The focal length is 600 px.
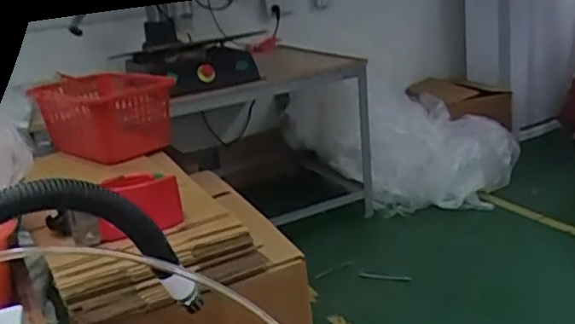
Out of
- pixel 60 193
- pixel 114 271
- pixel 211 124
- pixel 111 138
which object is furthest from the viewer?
pixel 211 124

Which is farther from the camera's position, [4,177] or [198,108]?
[198,108]

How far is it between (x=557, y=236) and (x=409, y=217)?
0.585 meters

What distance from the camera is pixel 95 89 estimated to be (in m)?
1.322

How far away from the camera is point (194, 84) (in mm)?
2419

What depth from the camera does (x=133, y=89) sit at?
1257 mm

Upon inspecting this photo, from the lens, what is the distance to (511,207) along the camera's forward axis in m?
2.607

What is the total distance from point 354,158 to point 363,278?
796 mm

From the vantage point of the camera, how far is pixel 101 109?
1.109m

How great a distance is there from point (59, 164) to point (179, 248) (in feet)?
1.588

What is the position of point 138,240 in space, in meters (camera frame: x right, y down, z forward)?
(-0.147, 0.078, 0.597)

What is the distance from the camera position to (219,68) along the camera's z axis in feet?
7.729

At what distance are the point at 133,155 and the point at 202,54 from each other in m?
1.140

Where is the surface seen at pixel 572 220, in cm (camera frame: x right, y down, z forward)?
(109.3, 22.4, 231.6)

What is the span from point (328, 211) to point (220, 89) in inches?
27.48

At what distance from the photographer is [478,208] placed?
2.594 metres

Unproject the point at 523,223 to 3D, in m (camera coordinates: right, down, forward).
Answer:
(0.945, 0.248, 2.422)

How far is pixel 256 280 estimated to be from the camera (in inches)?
32.67

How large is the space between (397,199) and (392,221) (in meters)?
0.149

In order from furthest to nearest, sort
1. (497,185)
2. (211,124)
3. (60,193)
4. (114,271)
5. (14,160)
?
(211,124), (497,185), (14,160), (114,271), (60,193)

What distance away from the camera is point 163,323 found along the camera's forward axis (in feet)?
2.559

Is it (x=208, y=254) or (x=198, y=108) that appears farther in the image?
(x=198, y=108)

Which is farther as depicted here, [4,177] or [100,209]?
[4,177]
